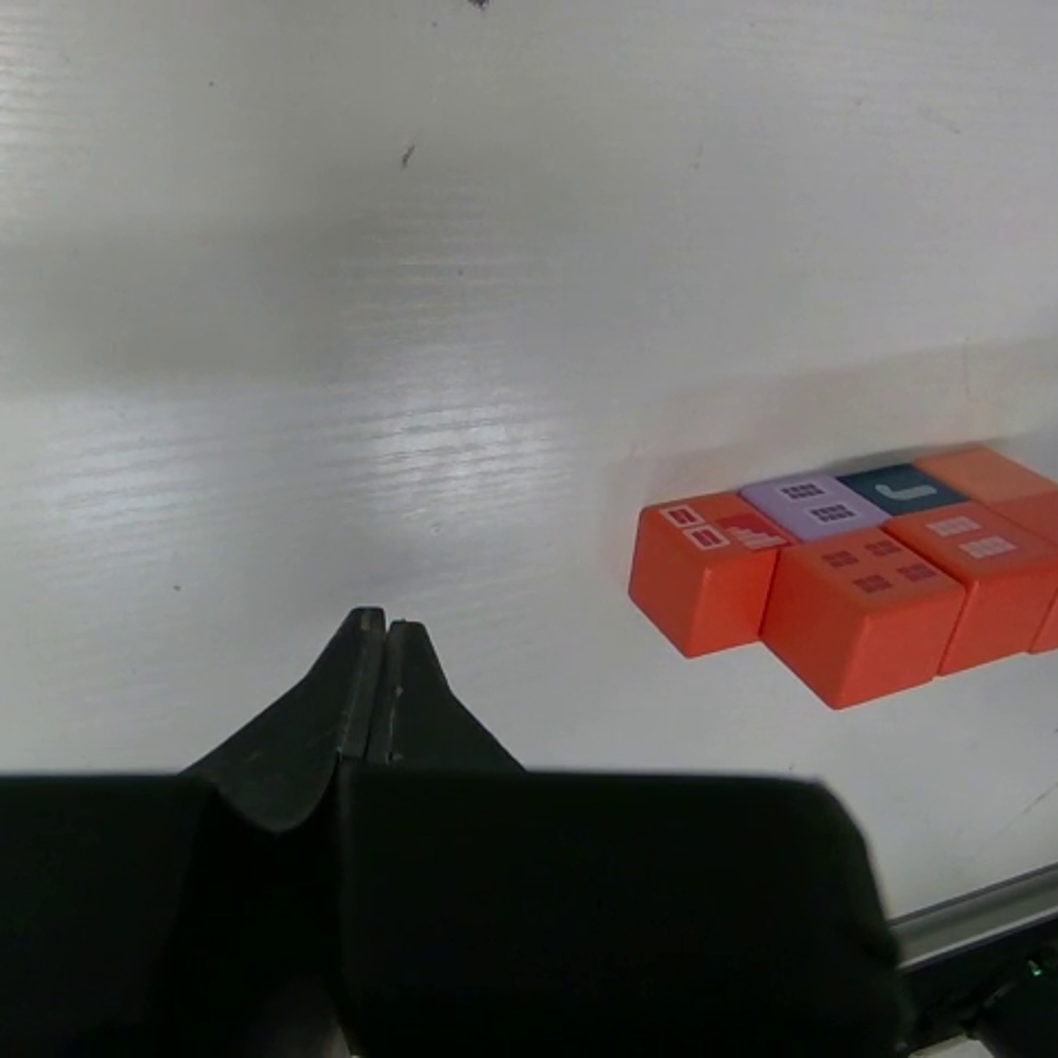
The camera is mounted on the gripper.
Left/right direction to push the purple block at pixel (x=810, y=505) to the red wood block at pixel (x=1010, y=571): right.
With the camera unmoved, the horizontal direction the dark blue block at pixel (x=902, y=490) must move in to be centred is left.
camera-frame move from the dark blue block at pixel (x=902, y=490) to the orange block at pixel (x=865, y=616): 0.036 m left, 0.030 m down and 0.049 m back
